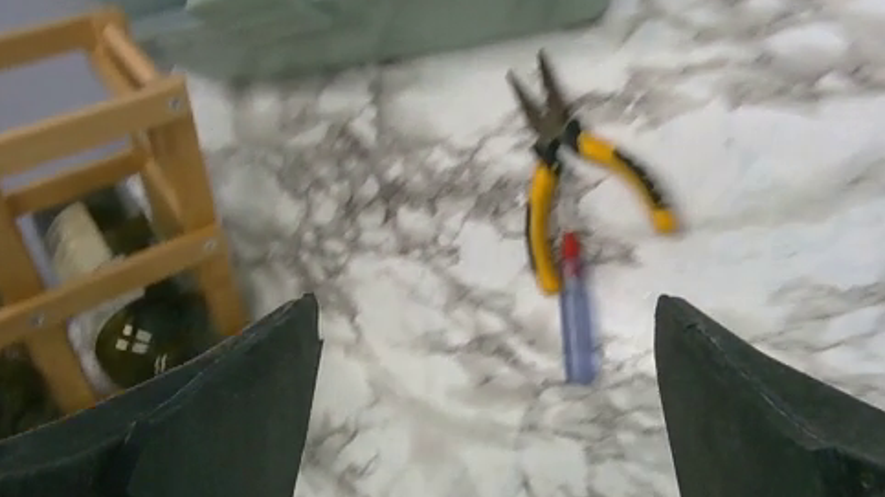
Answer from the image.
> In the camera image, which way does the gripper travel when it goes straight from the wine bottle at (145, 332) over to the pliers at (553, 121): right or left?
Right
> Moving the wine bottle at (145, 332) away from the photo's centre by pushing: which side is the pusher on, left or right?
Right
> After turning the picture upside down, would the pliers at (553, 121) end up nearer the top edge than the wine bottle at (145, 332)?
No
